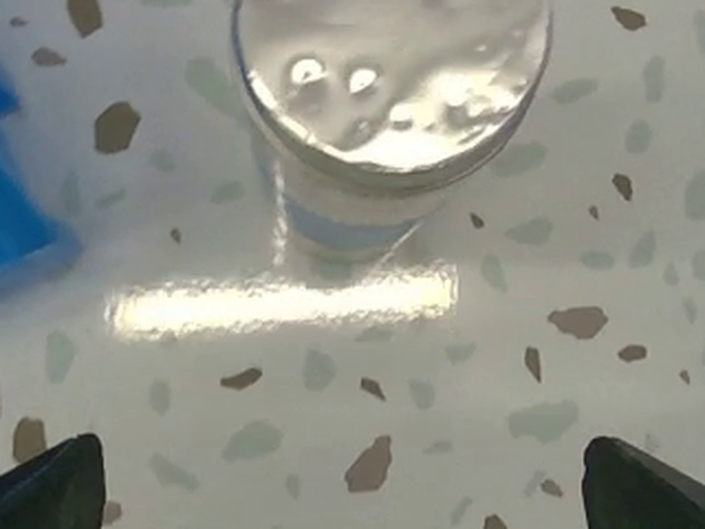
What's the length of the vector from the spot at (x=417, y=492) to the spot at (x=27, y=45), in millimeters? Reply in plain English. The real-world distance between the spot at (x=417, y=492) and the spot at (x=27, y=45) is approximately 204 millimeters.
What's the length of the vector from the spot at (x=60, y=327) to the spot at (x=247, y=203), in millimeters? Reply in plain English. The real-world distance between the spot at (x=60, y=327) and the spot at (x=247, y=203) is approximately 76 millimeters.
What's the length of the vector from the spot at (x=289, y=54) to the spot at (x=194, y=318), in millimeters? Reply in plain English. The real-world distance between the spot at (x=289, y=54) and the spot at (x=194, y=318) is approximately 158 millimeters.
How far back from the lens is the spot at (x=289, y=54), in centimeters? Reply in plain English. In this image, the depth of the spot at (x=289, y=54) is roughly 15.5 centimeters.
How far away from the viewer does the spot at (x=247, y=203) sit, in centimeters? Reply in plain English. The spot at (x=247, y=203) is at a depth of 30.3 centimeters.
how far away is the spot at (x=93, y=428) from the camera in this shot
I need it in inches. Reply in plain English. The range from the camera to the spot at (x=93, y=428) is 11.5 inches.
